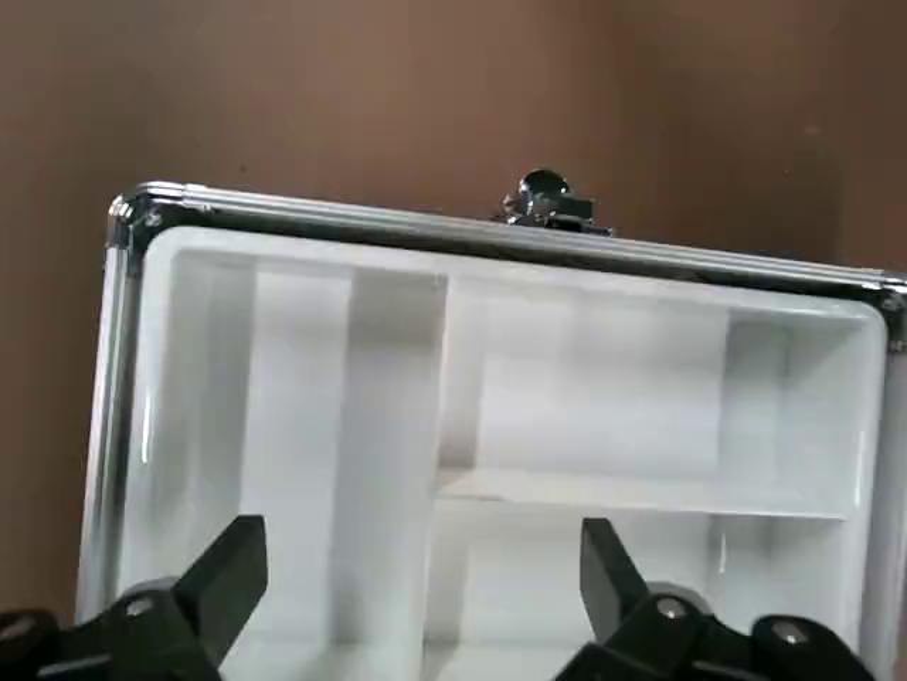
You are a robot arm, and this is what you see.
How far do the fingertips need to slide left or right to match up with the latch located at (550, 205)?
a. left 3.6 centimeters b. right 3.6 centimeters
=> b
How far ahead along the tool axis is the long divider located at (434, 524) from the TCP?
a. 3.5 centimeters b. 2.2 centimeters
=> a
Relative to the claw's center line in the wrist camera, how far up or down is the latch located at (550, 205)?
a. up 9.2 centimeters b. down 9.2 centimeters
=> a
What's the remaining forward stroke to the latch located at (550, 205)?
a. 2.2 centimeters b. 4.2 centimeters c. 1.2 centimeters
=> a
